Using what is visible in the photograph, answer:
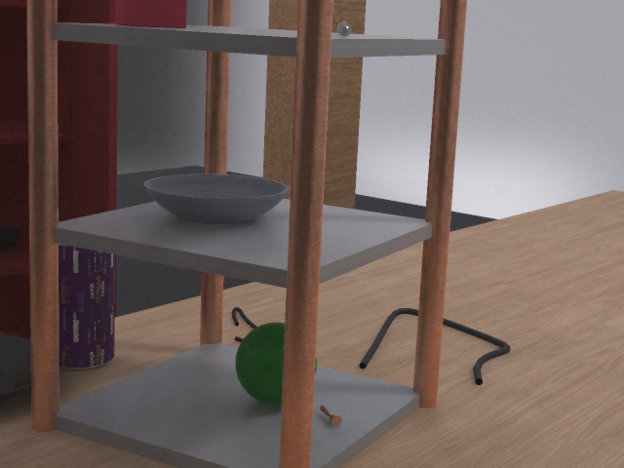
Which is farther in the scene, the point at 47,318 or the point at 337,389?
the point at 337,389

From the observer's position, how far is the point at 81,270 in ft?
2.978

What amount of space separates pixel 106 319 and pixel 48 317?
0.514 ft

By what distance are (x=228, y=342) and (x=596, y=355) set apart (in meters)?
0.373

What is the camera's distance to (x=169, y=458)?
74.9cm

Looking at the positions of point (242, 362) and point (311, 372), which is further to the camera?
point (242, 362)

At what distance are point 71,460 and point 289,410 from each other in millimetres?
182

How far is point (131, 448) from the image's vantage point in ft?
2.512

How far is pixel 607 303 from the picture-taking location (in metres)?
1.243

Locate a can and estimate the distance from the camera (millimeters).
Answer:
[86, 308], 917 millimeters

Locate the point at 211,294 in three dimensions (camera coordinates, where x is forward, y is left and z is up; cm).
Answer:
(97.6, 9.6, -5.8)

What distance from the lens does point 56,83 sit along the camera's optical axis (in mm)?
749

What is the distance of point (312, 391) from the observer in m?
0.679

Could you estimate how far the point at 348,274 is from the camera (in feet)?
4.345

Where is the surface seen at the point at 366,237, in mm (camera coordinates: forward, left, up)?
(783, -41, -3)

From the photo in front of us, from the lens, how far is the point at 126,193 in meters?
6.051

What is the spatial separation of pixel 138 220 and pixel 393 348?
34.2cm

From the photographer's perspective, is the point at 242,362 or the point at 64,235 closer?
the point at 64,235
